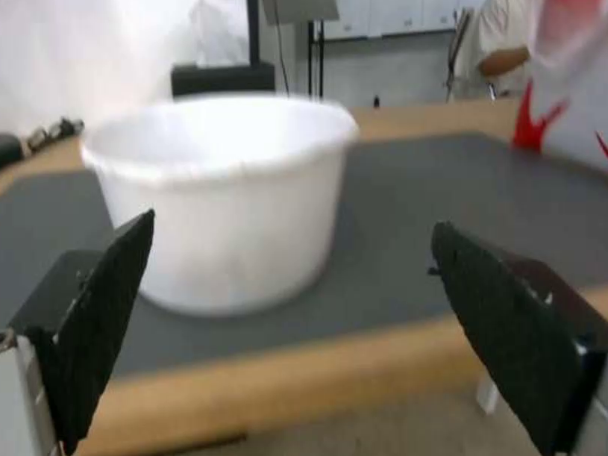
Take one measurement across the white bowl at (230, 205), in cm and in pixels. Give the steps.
True span ≈ 21.8 cm
Edge pixels: (211, 96), (249, 311)
Apparent span = √((249 - 211)² + (311 - 96)²) = 218 px
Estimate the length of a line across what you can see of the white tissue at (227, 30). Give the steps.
True span ≈ 10.7 cm
Edge pixels: (194, 33), (248, 29)
Apparent span = √((248 - 194)² + (33 - 29)²) = 54 px
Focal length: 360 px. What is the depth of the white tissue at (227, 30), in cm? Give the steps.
Distance = focal length · true span / apparent span = 360 · 10.7 / 54 = 71.3 cm
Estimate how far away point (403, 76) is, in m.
3.24
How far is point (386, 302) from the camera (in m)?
0.29
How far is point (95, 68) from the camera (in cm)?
75.3
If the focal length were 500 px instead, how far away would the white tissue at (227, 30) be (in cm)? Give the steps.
Distance = focal length · true span / apparent span = 500 · 10.7 / 54 = 99.1 cm
